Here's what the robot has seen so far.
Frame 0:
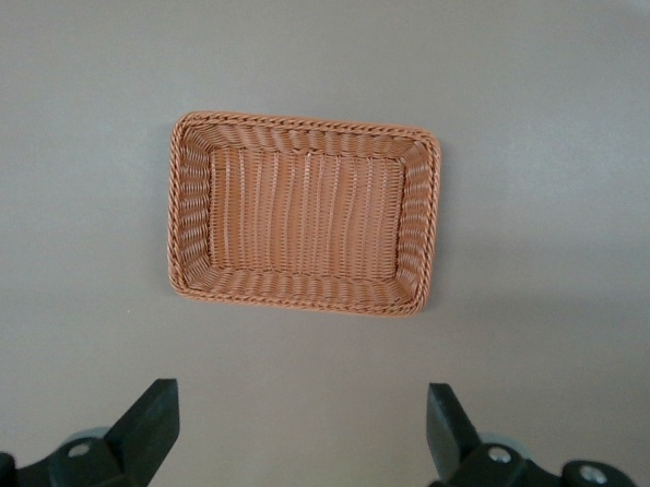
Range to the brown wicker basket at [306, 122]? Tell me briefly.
I'd say 54.0cm.

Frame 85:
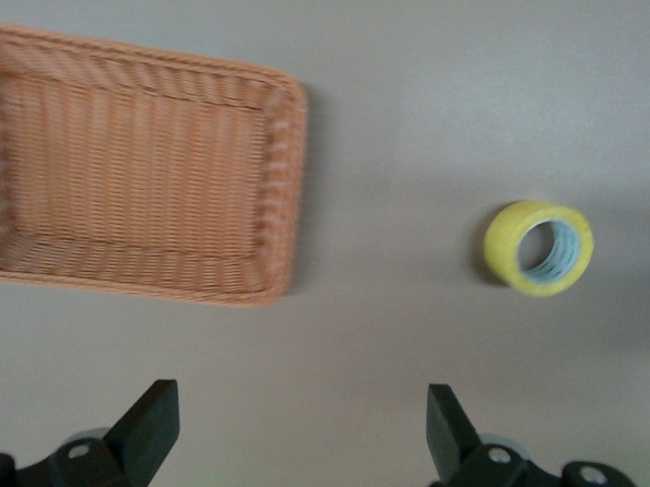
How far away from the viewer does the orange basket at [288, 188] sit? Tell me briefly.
Maybe 42.9cm.

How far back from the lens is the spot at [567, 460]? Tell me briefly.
Looks like 61.2cm.

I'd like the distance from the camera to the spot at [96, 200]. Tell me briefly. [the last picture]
The spot at [96, 200] sits about 47.9cm away.

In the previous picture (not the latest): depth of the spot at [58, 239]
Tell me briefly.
Around 62.2cm.

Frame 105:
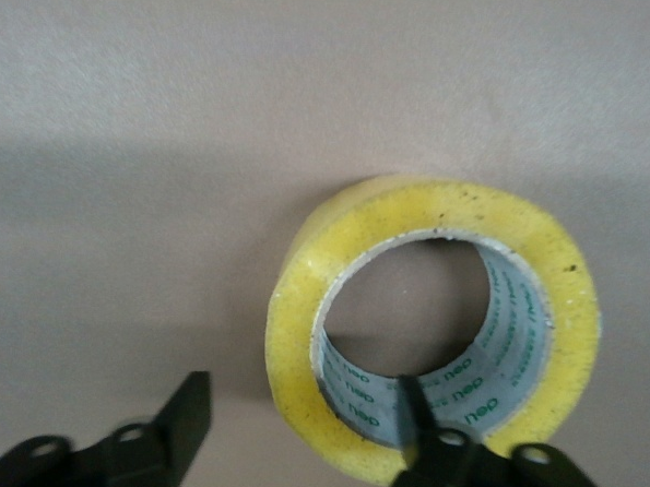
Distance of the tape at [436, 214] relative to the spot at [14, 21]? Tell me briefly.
My estimate is 16.4cm.

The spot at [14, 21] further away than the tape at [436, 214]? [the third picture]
yes

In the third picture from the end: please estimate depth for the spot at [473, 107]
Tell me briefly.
58.3cm or so.

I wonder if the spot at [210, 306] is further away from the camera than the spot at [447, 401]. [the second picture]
yes

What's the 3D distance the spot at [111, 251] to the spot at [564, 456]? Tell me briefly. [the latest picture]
I get 16.9cm.

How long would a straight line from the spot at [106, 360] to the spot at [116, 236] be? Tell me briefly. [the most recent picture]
Best guess: 5.6cm.

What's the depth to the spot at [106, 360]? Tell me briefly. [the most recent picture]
It's roughly 18.2cm from the lens.

